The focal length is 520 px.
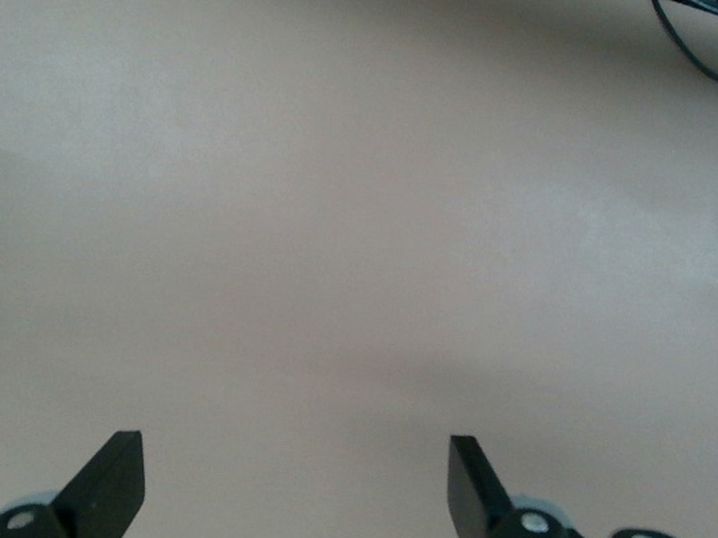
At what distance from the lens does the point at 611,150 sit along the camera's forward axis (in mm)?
582

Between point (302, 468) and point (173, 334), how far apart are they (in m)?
0.204

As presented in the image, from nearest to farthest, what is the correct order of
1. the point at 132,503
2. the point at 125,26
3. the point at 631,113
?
the point at 132,503, the point at 125,26, the point at 631,113

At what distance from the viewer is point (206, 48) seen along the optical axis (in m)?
0.526

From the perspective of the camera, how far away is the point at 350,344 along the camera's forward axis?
22.35 inches

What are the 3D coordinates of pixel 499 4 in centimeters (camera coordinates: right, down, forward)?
(15.1, -28.4, 55.5)

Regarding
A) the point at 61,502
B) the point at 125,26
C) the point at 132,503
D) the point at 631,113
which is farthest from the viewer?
the point at 631,113

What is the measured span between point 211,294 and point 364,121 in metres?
0.246

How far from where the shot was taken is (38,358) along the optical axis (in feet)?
1.746

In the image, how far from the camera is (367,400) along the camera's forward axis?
575 millimetres

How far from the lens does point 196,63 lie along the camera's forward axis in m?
0.526

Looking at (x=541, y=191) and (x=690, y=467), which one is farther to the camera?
(x=690, y=467)

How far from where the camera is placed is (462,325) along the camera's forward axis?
0.579 metres

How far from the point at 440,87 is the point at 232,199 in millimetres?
252

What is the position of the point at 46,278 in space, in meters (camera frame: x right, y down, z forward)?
(-0.327, 0.010, 0.527)

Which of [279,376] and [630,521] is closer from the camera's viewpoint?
[279,376]

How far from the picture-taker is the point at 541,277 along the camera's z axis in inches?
23.03

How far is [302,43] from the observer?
53.6 centimetres

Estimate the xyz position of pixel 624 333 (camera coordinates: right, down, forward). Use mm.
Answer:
(301, 73, 601)

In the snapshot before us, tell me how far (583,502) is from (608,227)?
1.041 ft

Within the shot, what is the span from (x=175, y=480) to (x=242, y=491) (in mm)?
74

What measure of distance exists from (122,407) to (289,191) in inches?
11.49

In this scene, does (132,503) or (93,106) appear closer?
(132,503)
